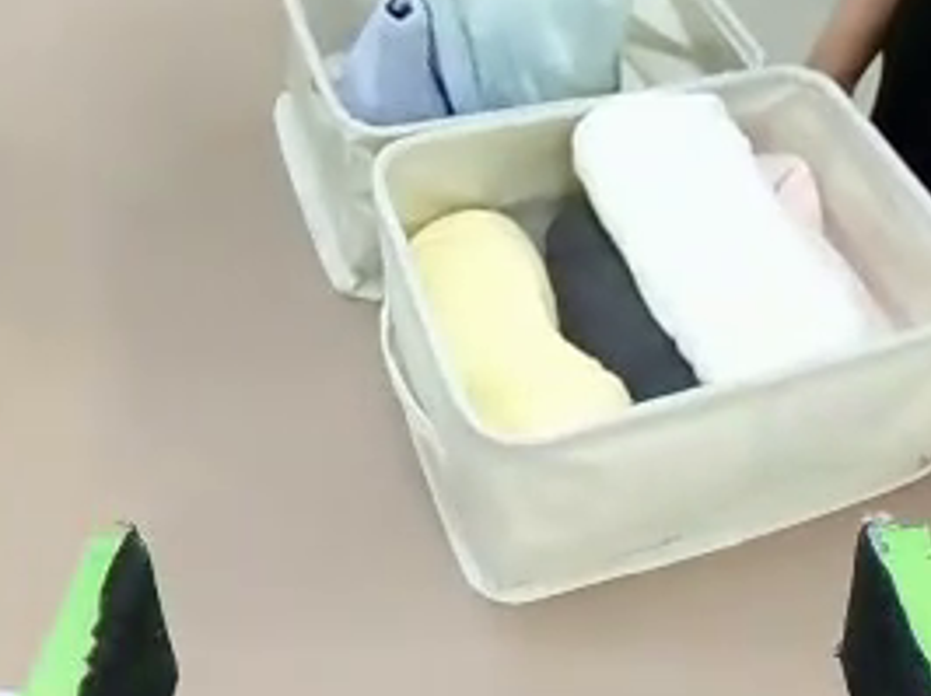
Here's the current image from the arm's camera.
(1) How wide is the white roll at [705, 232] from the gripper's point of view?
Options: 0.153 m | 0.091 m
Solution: 0.091 m
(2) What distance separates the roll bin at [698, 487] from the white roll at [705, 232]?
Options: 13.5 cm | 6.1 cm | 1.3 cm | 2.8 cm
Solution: 13.5 cm
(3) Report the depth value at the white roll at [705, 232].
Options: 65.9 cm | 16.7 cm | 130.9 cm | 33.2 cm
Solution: 65.9 cm
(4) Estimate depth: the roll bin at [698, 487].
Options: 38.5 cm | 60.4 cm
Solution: 60.4 cm
